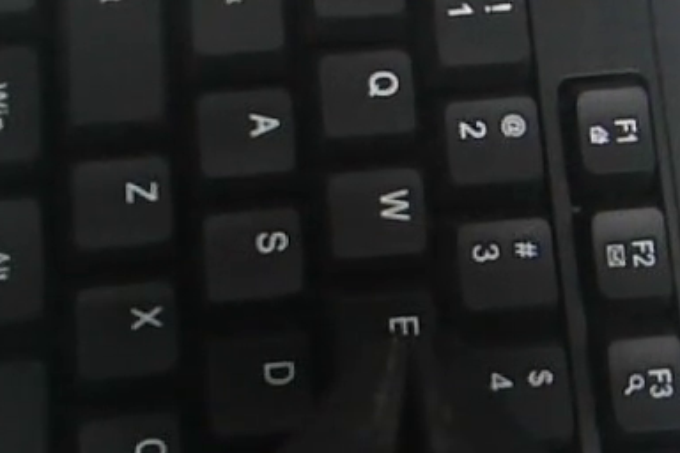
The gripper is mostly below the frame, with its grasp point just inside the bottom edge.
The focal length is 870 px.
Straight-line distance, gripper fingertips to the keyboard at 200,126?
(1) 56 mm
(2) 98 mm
1

